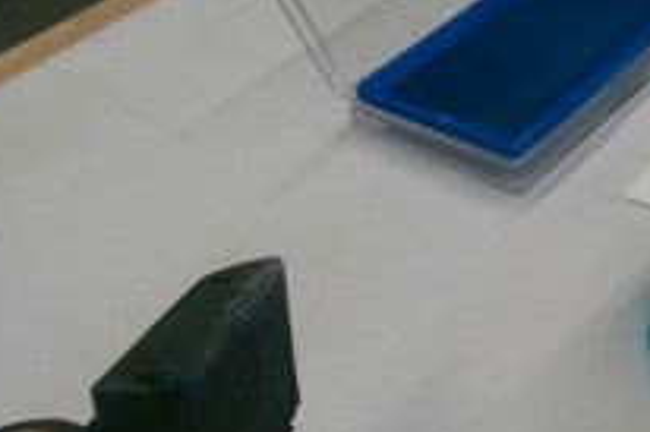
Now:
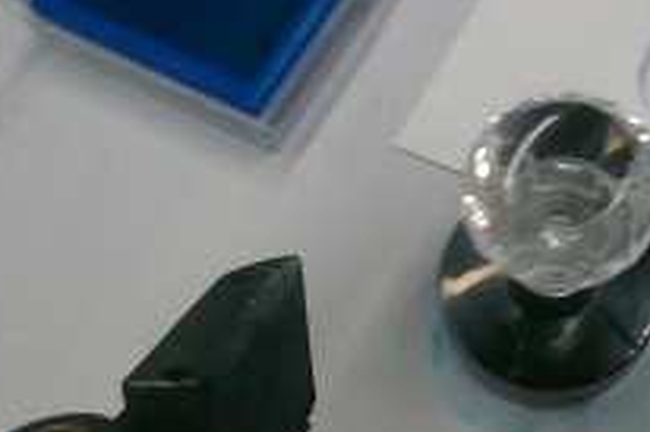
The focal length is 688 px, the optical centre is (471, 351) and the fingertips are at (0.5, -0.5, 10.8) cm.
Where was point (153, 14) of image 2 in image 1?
[445, 98]
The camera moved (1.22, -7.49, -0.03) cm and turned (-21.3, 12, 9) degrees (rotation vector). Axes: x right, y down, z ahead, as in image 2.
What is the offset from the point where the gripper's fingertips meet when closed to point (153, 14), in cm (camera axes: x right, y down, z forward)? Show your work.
Match in image 1: (445, 98)
Lens distortion: small
Without the rotation = (445, 98) rotated by (21.3, -12, -9) degrees = (193, -254)
Parallax in y = -254 - 14 = -268 px
Pixels from centre = -254 - 351 = -605 px
Depth = (focal length · move down - pixels from centre · move ahead) / parallax = (688 · (-7.49) - (-605) · (-0.03)) / (-268) = (-5153.12 - 18.15) / (-268) = -5171.27 / (-268) = 19.3 cm
Right of the camera ≈ -9.0 cm
Down from the camera ≈ -9.6 cm
Offset = (right, down, depth) - fingertips = (-9.0, -9.6, 19.3) - (0.5, -0.5, 10.8) = (-9.5, -9.1, 8.5) cm
Would closing now pinch that exact spot? no
